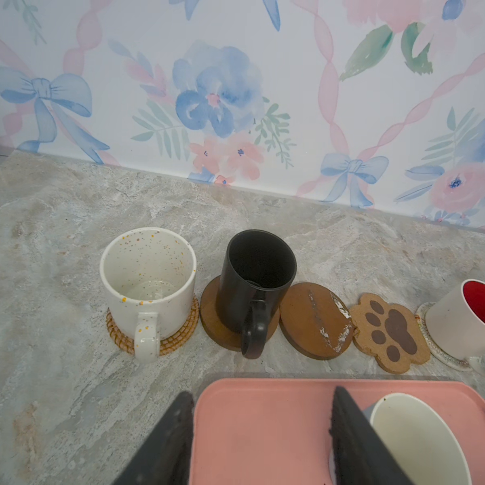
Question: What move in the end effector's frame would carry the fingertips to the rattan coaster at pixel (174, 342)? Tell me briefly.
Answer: Move 3.9 in left, 5.9 in down and 6.9 in forward.

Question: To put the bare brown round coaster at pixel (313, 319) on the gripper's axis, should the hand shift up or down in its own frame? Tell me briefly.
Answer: Move down.

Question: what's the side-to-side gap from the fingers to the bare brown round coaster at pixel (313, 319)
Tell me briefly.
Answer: From here, 3.0 in right.

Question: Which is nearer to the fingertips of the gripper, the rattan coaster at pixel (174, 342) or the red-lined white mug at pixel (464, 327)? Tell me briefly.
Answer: Closer one's the rattan coaster.

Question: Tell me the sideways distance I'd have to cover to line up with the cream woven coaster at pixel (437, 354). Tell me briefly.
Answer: Should be 10.3 in right.

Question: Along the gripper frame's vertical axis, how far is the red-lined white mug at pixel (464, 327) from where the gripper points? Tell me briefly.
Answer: Go 6.6 in down.

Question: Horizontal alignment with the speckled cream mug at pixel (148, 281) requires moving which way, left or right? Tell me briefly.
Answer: Left, that's it.

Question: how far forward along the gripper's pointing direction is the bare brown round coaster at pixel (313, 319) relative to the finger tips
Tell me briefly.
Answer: About 9.1 in, forward only.

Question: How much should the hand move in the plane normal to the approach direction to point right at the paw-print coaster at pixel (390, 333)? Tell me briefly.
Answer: It's 7.7 in right and 7.9 in down.

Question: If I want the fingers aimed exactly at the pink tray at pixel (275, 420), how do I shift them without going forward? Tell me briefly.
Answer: 0.7 in right and 8.0 in down, roughly.

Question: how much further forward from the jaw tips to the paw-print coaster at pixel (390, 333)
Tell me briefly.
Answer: The paw-print coaster at pixel (390, 333) is 9.5 in ahead.

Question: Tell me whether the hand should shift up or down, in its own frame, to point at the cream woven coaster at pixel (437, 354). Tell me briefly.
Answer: It's down in the gripper's frame.

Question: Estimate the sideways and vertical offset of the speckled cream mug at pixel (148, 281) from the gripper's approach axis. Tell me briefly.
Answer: Go 5.5 in left and 4.2 in down.

